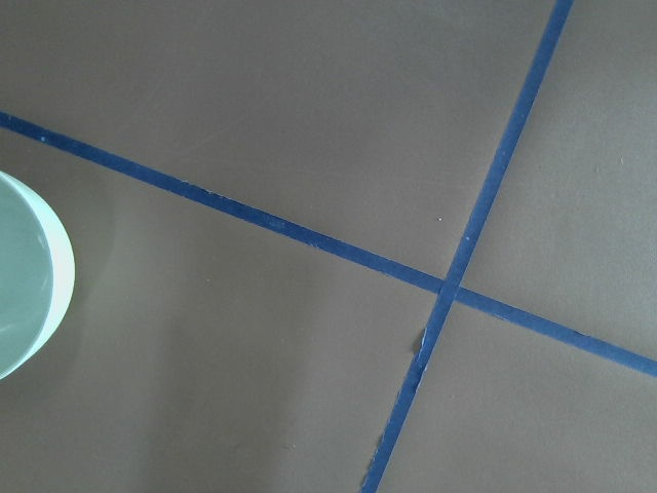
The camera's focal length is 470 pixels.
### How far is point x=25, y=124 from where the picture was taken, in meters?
About 0.317 meters

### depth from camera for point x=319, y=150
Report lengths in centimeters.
About 30.9 centimeters

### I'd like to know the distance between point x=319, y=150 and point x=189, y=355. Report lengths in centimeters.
About 16.2 centimeters

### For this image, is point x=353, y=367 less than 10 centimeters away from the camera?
No

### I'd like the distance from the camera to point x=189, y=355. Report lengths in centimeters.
About 31.9 centimeters

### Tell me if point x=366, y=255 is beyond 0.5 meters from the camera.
No

